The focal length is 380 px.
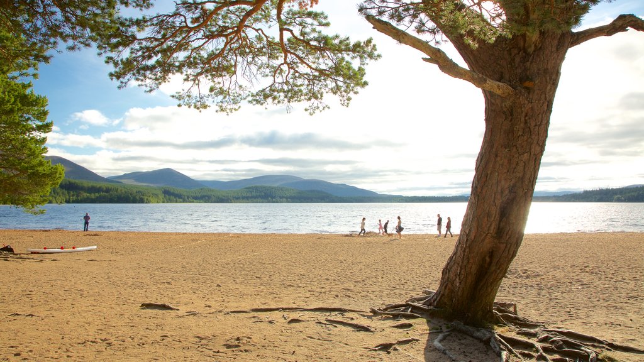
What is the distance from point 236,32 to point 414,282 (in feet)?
24.3

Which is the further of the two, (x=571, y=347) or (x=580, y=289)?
(x=580, y=289)

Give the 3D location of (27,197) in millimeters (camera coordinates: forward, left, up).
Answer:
(13930, 10738, -584)

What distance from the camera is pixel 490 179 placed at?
4770 mm

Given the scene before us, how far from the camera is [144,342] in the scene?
176 inches

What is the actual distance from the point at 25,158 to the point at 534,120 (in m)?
15.4

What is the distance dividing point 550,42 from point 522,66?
45cm

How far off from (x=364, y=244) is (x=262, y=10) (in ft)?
53.2

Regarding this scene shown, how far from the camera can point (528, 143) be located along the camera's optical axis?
4621mm

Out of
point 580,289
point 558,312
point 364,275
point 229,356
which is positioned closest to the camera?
point 229,356

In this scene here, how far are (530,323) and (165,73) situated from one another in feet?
24.0

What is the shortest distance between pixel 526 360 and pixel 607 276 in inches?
342

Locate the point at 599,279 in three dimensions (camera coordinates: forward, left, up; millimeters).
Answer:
(10258, -7452, -2641)

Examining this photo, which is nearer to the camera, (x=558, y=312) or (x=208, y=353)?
(x=208, y=353)

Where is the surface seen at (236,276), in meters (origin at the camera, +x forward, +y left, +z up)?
(10.97, 2.46, -2.75)

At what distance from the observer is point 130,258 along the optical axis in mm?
15383

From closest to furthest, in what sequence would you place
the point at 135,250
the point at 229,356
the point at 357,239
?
1. the point at 229,356
2. the point at 135,250
3. the point at 357,239

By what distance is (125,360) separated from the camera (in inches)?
152

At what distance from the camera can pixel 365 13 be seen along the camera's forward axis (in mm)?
4633

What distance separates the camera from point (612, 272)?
11.2m

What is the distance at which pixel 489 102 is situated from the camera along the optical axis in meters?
4.83

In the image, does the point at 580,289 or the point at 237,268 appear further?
the point at 237,268

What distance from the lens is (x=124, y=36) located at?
6301 mm
